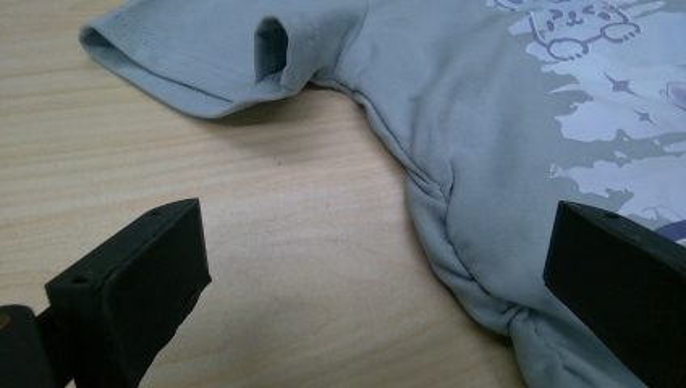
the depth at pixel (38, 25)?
about 18.3 centimeters
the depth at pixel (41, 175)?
about 13.7 centimeters
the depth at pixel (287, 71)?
about 13.0 centimeters
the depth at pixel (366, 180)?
about 13.9 centimeters
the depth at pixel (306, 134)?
about 15.0 centimeters
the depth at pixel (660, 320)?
about 6.2 centimeters
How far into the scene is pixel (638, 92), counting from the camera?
about 16.5 centimeters
